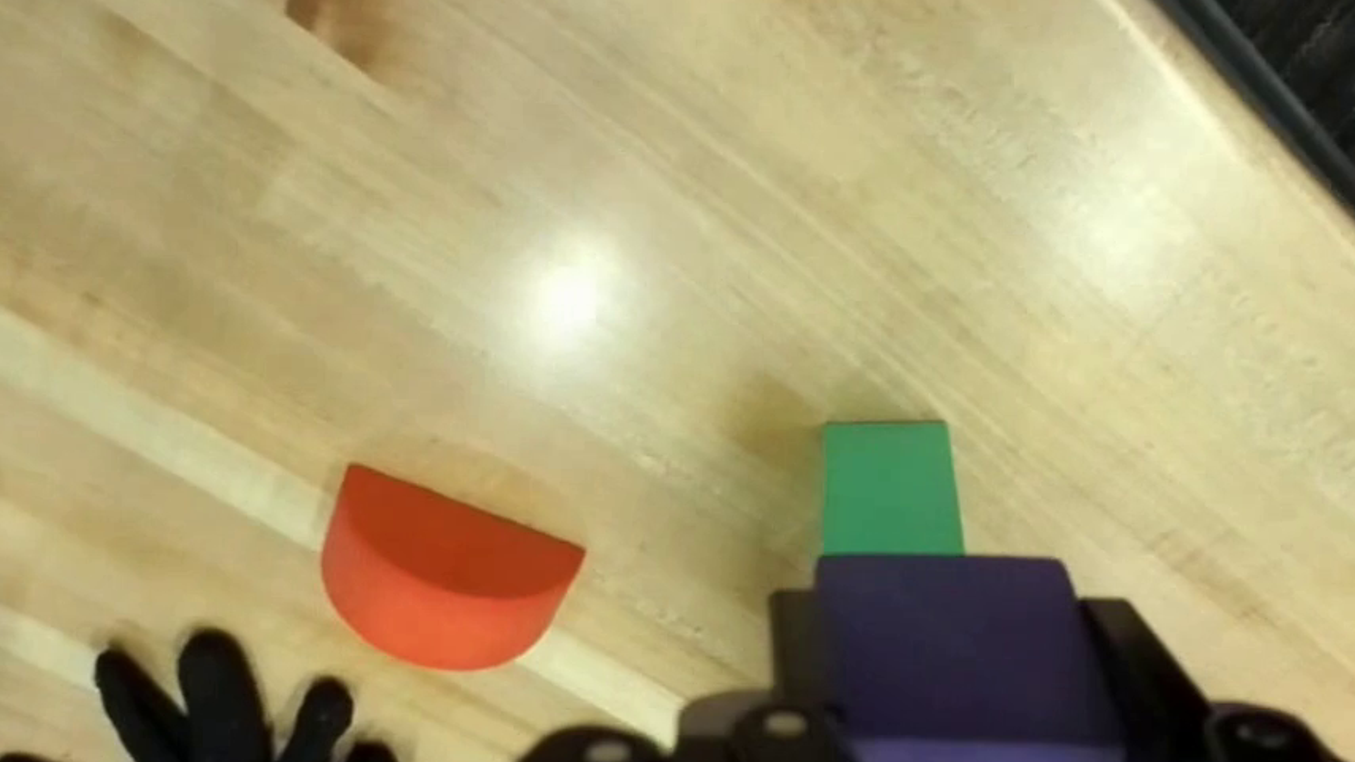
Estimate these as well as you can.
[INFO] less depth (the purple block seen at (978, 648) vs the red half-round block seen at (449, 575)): the purple block
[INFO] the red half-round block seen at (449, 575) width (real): 7.4 centimeters
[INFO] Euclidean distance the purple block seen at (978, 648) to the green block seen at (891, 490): 16.7 centimeters
